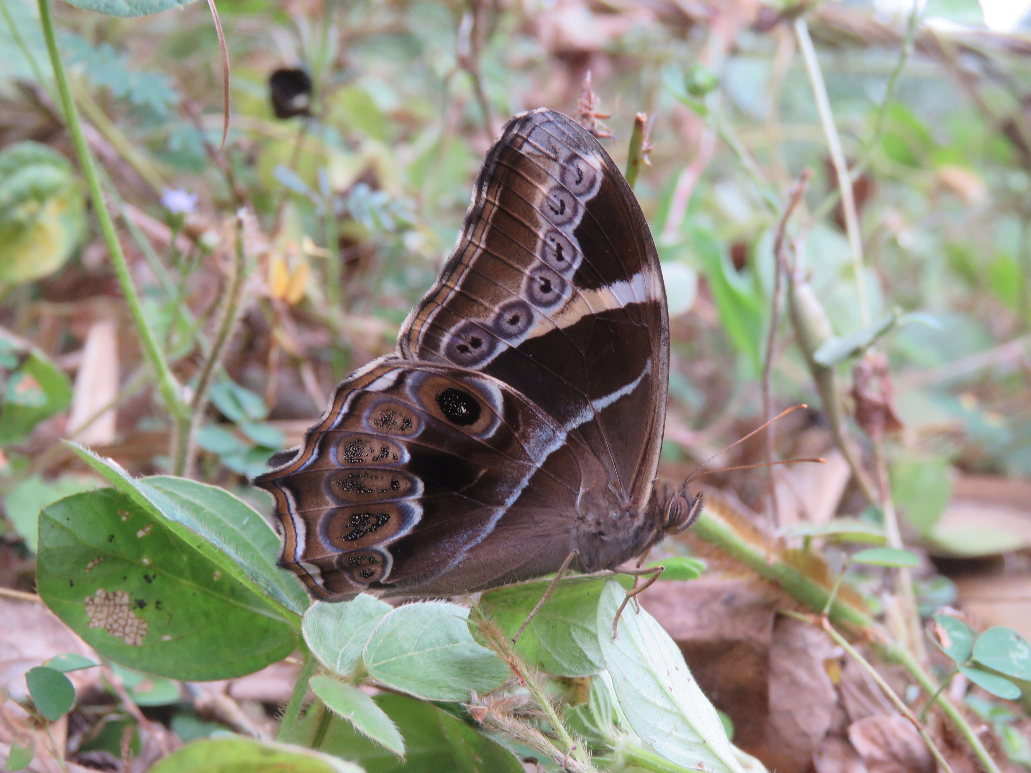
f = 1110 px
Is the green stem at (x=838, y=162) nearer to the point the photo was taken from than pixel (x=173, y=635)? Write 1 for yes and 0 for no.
0
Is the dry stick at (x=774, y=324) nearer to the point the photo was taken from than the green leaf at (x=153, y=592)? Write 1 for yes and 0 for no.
0
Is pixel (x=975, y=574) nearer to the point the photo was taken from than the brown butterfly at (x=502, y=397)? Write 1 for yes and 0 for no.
0
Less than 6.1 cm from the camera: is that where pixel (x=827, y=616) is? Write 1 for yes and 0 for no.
0
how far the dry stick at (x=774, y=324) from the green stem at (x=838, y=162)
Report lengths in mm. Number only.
34
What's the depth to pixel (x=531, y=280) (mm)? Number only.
104
